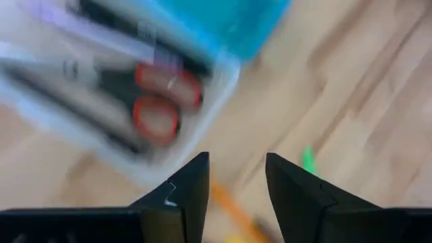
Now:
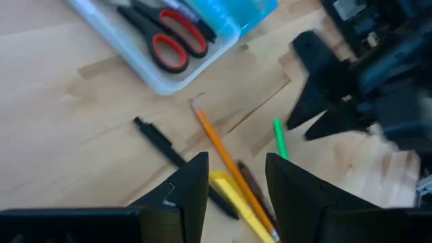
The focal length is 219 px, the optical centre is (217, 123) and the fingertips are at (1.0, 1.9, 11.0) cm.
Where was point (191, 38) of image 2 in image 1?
[180, 86]
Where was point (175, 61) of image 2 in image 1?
[165, 126]
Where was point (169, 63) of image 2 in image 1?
[159, 131]
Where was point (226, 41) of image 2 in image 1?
[226, 81]
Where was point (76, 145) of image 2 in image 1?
out of view
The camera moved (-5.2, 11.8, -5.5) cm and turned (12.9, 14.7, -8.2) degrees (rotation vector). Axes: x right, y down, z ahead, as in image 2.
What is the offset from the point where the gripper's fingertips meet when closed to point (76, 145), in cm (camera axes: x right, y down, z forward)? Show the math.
In image 1: out of view, so can't triangulate
Depth ≈ 17.7 cm
Right of the camera = (x − centre x) × depth ÷ focal length = (76 − 217) × 17.7 ÷ 219 = -11.4 cm
Down from the camera = (y − centre y) × depth ÷ focal length = (145 − 123) × 17.7 ÷ 219 = 1.8 cm
Offset = (right, down, depth) − fingertips = (-11.4, 1.8, 17.7) − (1.0, 1.9, 11.0) = (-12.4, -0.1, 6.7) cm
Between the fingers? no
